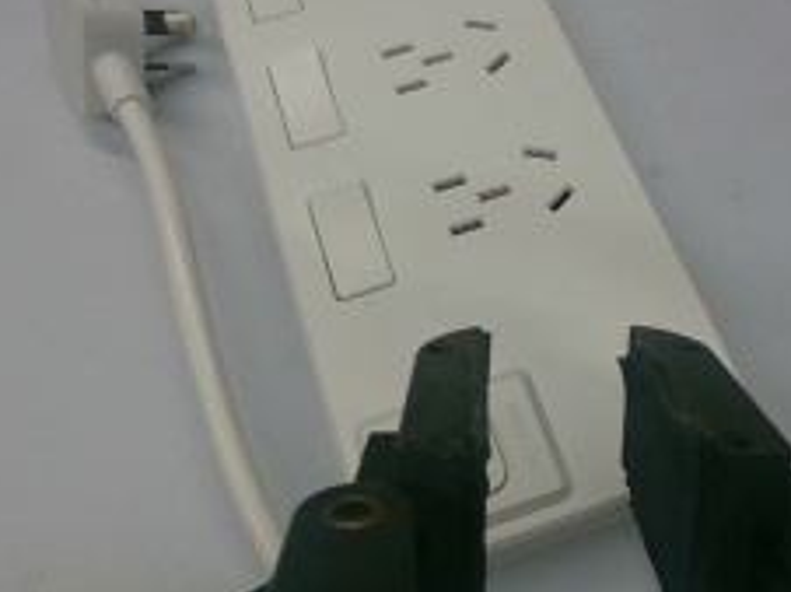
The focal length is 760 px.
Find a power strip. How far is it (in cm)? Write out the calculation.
Location: (460, 208)
Opposite edges: (289, 262), (623, 160)
Size in the image = sqrt((623 - 289)^2 + (262 - 160)^2) = 349 px
Real size ≈ 8.2 cm
Distance = focal length * real size / size in the image = 760 * 8.2 / 349 = 17.9 cm
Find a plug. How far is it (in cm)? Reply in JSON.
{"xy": [99, 22], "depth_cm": 19.3}
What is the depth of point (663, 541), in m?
0.088
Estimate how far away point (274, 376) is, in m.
0.188
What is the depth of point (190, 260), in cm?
17.3
